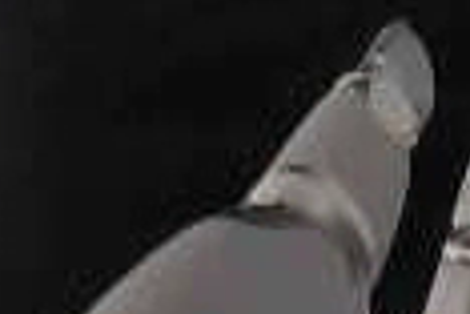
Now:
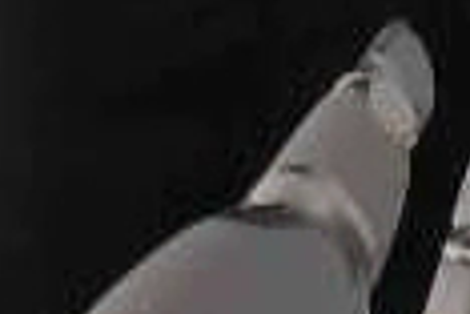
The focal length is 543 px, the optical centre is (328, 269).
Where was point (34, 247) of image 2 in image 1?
[35, 246]
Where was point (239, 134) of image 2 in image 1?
[240, 133]
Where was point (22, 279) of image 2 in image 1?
[23, 278]
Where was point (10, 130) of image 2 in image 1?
[11, 129]
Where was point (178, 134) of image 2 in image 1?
[180, 133]
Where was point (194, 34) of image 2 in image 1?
[196, 33]
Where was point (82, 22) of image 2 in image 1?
[83, 21]
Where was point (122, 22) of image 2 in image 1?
[124, 21]
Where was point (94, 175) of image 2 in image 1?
[95, 174]
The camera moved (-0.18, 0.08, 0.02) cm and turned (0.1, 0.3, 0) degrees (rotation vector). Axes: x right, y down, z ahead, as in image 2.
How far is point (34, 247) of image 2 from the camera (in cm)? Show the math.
Same point in image 1: (35, 246)
Lens distortion: too large to triangulate
Depth by eye ≈ 89.0 cm
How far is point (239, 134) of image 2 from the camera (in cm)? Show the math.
Same point in image 1: (240, 133)
Lens distortion: too large to triangulate
Depth by eye ≈ 77.1 cm
